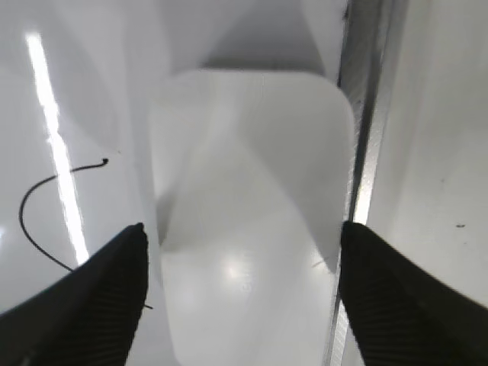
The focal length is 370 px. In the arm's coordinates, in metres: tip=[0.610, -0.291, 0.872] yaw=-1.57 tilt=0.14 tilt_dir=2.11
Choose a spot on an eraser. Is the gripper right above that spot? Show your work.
Eraser: at (252, 197)
Where the gripper would land: (245, 229)
Error right in the picture ≈ 0.002 m
Error up in the picture ≈ 0.012 m
Picture right, in the arm's axes = (cos(yaw), sin(yaw)) = (cos(-1.57), sin(-1.57)) = (0.001, -1.000)
Picture up, in the arm's axes = (-sin(yaw), cos(yaw)) = (1.000, 0.001)
Move = error right × picture right + error up × picture up = 0.002 × (0.001, -1.000) + 0.012 × (1.000, 0.001) = (0.012, -0.002) m
New position = tip + move = (0.610, -0.291) + (0.012, -0.002) = (0.622, -0.293) m
Distance to move = √(0.012² + (-0.002)²) = 0.012 m
Lined up (within 0.02 m)? 0.012 < 0.02, so yes
